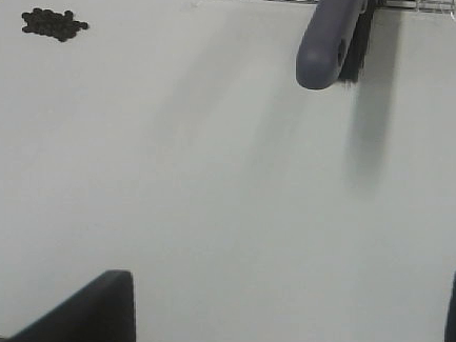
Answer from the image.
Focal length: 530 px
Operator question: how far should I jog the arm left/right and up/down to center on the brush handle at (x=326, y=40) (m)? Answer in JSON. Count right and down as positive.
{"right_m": 0.03, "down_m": -0.03}
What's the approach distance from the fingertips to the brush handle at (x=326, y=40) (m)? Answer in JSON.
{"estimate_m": 0.23}
